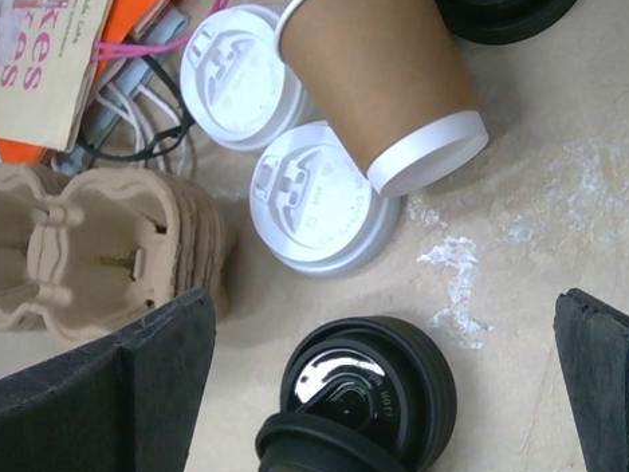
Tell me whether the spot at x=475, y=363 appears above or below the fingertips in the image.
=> below
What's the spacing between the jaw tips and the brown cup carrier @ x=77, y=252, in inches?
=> 10.4
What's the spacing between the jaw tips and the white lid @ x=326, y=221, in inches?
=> 7.1
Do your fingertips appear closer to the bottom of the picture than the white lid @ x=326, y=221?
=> yes
